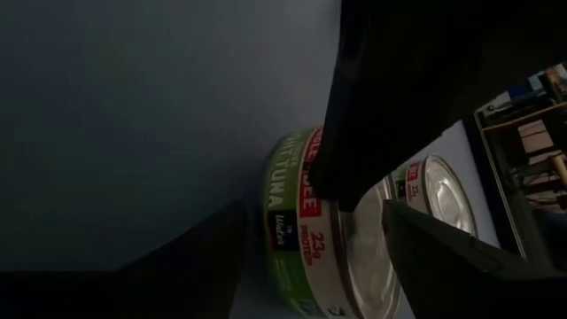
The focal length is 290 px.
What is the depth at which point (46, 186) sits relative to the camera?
0.083m

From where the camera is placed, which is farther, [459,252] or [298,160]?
[298,160]

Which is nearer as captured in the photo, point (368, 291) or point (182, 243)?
point (182, 243)

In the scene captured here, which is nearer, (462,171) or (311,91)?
(311,91)

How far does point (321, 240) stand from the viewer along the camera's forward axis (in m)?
0.094

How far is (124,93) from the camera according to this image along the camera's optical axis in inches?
4.20

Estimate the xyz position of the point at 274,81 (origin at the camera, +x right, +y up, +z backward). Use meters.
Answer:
(-0.007, 0.047, -0.169)

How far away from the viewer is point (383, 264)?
111 millimetres

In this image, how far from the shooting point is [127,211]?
95 millimetres

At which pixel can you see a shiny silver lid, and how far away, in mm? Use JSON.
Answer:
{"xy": [370, 251], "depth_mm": 106}

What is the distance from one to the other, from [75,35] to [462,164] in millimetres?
415

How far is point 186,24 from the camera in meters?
0.137

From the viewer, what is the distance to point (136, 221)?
96 millimetres

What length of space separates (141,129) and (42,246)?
0.047 metres

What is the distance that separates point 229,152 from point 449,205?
16.8 cm

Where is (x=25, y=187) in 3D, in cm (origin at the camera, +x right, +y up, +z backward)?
(-7.3, -0.7, -8.0)

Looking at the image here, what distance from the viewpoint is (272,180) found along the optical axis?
0.110m

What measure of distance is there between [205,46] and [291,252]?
0.106 meters
